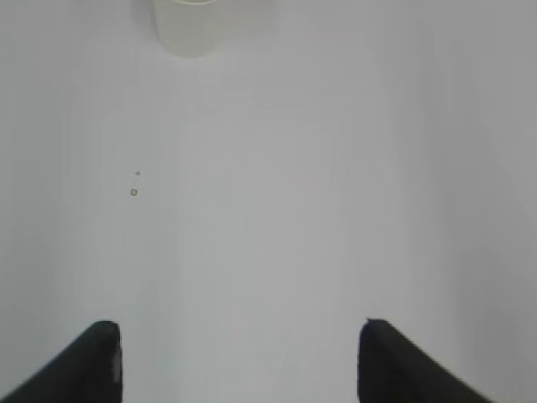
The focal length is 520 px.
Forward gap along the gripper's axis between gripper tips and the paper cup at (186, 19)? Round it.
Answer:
35 cm
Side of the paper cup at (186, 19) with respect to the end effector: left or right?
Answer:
left
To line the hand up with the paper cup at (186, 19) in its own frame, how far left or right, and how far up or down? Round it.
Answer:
4 cm left, 8 cm up
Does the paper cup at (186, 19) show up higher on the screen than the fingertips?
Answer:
yes
